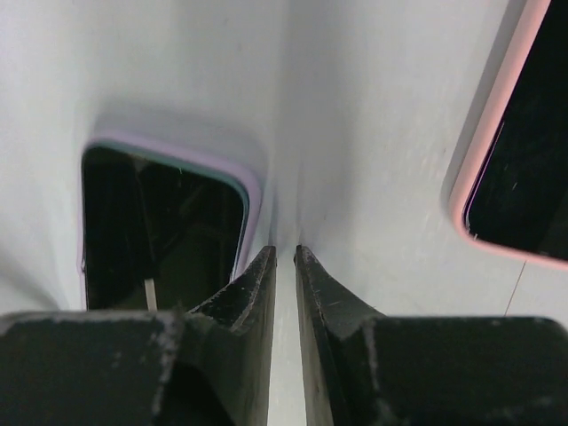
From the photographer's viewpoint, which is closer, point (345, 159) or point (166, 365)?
point (166, 365)

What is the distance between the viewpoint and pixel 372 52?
12.0 cm

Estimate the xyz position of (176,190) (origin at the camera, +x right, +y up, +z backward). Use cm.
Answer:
(-4.7, 0.9, -14.6)

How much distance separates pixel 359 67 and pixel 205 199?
0.08 meters

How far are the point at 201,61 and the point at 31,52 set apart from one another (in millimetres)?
79

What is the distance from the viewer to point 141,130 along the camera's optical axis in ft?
0.50

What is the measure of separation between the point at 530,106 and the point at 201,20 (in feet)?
0.38

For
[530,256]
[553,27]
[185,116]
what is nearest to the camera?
[553,27]

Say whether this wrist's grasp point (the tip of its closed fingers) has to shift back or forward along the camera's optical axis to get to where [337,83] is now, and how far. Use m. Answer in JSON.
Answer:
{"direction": "back", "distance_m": 0.024}

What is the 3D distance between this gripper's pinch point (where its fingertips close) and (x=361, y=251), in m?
0.03

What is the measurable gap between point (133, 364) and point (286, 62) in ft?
0.39

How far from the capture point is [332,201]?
0.14 meters

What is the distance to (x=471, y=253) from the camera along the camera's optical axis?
0.461 ft

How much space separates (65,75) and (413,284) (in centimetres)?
17.6

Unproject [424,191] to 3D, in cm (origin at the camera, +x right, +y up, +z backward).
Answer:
(5.3, 0.8, -13.4)

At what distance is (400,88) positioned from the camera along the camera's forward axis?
12.3 cm

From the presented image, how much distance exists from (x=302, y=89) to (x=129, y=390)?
0.12 meters

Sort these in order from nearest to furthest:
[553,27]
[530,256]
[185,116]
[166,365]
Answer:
[166,365], [553,27], [530,256], [185,116]

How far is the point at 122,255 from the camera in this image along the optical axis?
0.538ft

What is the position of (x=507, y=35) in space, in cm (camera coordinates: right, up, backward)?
(7.0, 5.6, -11.1)

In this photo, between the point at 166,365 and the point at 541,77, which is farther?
the point at 541,77

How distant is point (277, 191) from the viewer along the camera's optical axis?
145mm

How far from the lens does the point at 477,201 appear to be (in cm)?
12.2

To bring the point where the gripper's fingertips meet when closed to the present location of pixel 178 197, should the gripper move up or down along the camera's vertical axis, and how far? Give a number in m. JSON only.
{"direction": "up", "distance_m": 0.023}

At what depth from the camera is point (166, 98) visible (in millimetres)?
144

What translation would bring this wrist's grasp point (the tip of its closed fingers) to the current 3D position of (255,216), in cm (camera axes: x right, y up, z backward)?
(-1.3, 1.5, -0.1)
